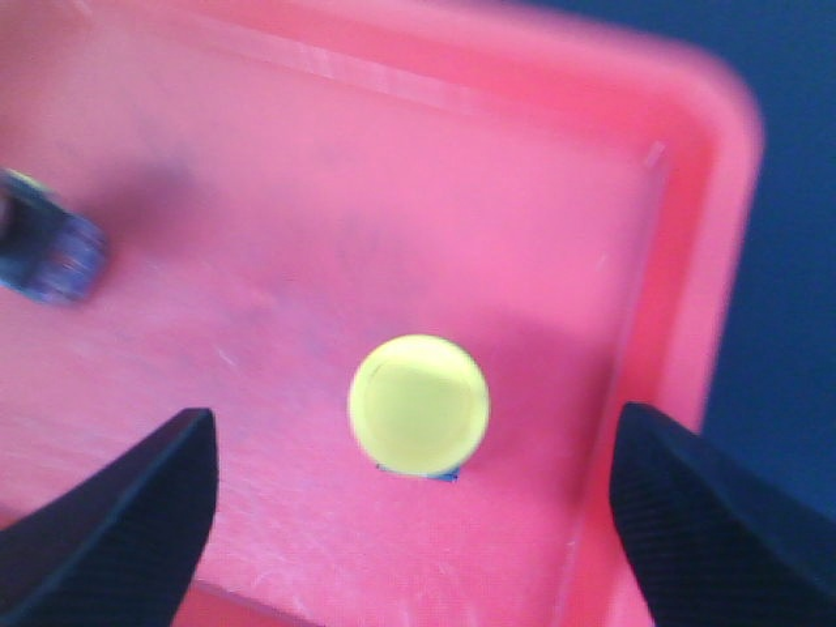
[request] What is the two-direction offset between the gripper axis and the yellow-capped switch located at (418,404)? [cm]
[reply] Move 0.1cm to the right and 2.7cm down.
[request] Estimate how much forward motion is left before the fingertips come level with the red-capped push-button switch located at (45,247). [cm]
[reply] It's 12.6cm.
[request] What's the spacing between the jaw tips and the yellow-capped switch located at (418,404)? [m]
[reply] The gap is 0.069m.
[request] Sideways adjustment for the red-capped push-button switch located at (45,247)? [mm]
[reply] Roughly 134mm to the left.
